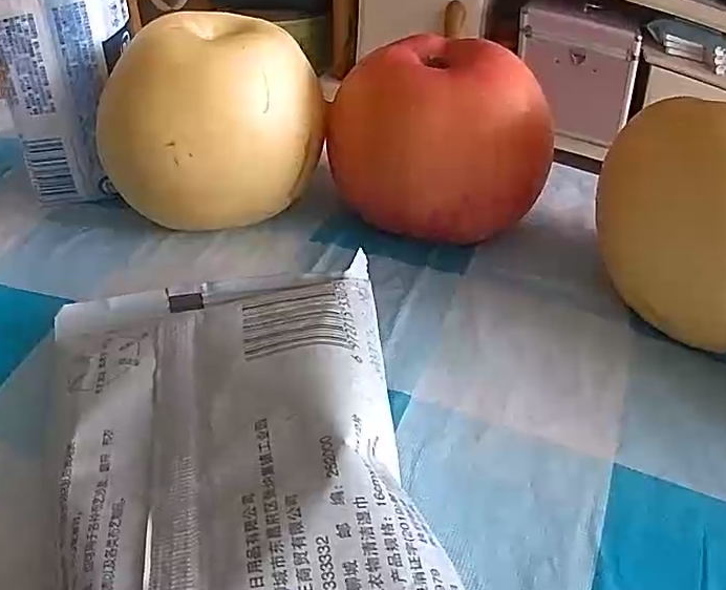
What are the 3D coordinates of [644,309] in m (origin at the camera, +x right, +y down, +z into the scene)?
(0.089, 0.000, 0.191)

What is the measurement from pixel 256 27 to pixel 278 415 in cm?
14.2

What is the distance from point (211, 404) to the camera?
0.14 m

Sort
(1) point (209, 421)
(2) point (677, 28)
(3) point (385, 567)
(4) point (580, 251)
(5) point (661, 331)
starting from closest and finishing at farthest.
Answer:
(3) point (385, 567), (1) point (209, 421), (5) point (661, 331), (4) point (580, 251), (2) point (677, 28)

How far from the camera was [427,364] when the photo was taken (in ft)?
0.58

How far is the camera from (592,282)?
0.21m

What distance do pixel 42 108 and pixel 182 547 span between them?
19.1 centimetres

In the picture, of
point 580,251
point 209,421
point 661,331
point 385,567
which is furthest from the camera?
point 580,251

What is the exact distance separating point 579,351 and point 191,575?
132mm

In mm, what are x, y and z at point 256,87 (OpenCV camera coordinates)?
(-31, -66, 194)

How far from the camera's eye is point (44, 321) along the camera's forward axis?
190 mm

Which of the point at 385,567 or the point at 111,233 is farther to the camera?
the point at 111,233

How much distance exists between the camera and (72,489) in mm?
120

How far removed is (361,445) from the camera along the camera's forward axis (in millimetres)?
124

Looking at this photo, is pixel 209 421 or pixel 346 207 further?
pixel 346 207

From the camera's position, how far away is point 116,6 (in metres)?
0.22

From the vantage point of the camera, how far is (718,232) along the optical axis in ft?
0.53

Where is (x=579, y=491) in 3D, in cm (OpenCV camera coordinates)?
(5.4, 4.5, 14.6)

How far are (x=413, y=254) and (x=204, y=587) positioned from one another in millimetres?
143

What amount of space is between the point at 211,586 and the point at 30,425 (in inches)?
3.39

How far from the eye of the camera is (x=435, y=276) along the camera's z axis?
211 millimetres

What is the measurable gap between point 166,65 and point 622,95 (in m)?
1.07

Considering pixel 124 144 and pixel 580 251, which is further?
pixel 580 251
